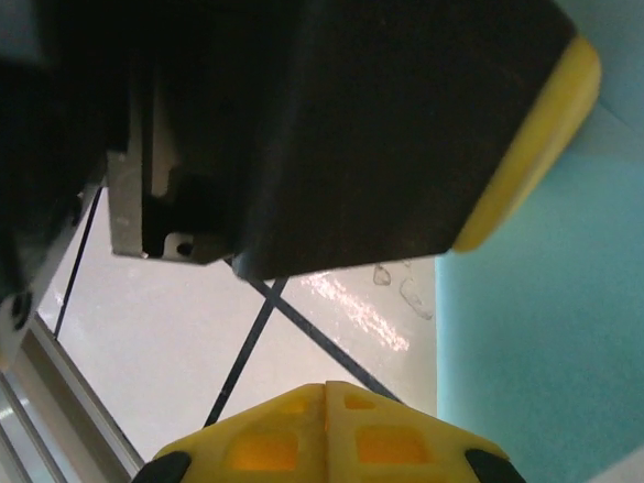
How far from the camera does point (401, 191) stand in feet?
0.202

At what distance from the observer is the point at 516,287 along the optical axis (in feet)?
0.318

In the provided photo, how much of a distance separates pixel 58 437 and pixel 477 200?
233 millimetres

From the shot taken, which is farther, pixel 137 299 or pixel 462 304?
pixel 137 299

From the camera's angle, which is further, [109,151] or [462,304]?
[462,304]

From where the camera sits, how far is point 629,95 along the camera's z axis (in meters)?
0.085

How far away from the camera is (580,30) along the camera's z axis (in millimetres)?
88

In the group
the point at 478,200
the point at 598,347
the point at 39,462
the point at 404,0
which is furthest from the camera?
the point at 39,462

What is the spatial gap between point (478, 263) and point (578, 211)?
0.91 inches

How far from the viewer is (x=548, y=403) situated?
0.094 meters

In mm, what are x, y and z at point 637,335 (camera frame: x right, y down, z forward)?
(62, 18, 85)

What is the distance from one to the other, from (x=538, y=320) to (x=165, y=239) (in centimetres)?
7.9

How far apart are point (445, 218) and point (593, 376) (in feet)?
0.177

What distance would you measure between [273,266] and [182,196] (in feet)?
0.056

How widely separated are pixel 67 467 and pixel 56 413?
2.6 centimetres

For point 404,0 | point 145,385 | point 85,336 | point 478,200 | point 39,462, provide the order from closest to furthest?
point 404,0
point 478,200
point 145,385
point 85,336
point 39,462

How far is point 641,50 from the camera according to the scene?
0.084 metres

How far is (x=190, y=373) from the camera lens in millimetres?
157

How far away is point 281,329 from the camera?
133 mm

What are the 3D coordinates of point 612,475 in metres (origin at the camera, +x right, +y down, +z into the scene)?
(0.060, 0.048, 0.089)

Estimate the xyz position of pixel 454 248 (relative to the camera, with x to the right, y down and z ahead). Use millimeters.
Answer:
(22, 1, 71)

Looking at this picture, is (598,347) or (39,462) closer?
(598,347)

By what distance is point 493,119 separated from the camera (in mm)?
57
